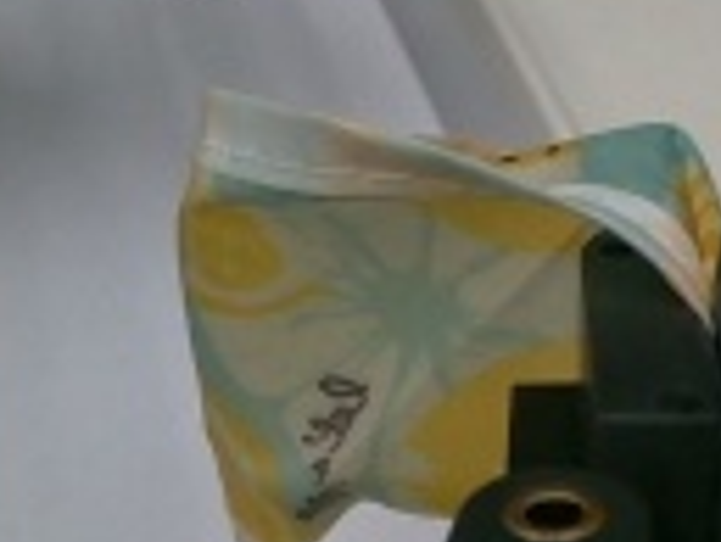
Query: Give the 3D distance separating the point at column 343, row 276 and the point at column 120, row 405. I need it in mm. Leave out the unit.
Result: 202
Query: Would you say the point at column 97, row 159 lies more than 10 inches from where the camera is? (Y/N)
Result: Y
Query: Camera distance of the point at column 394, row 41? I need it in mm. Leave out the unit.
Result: 394
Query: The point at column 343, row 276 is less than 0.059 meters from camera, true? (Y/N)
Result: N
